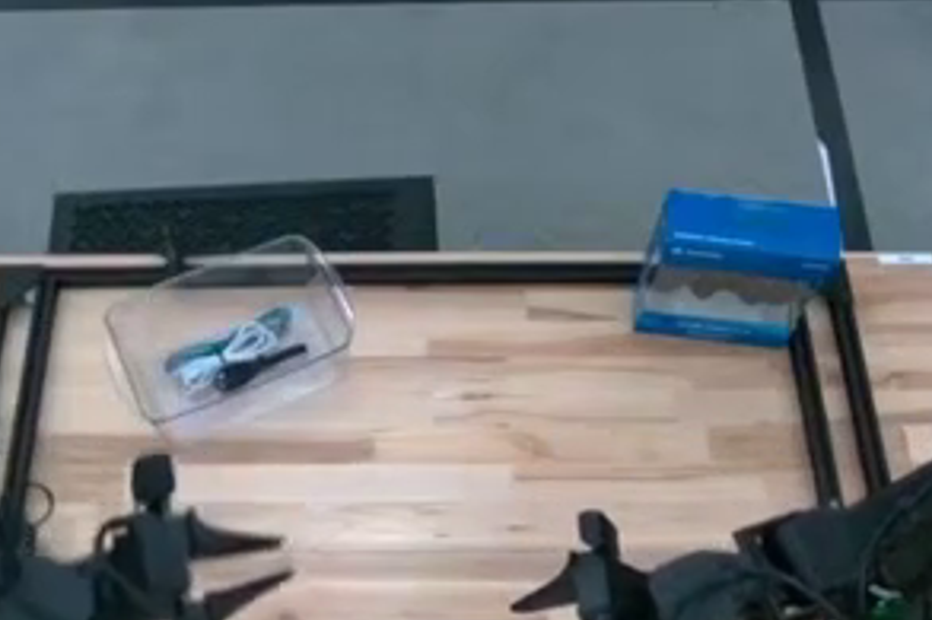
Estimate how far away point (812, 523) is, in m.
0.768
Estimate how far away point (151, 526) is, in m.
0.666
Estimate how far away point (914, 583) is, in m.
0.897
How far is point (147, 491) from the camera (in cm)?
72.7
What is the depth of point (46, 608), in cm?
61.0
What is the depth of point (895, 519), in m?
0.735
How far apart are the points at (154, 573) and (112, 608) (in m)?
0.059
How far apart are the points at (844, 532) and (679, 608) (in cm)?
14.2
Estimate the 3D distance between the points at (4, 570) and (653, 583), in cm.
48.7
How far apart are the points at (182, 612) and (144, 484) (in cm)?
9.5
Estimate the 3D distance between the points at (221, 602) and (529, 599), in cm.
29.2
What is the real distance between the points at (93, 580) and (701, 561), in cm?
42.9
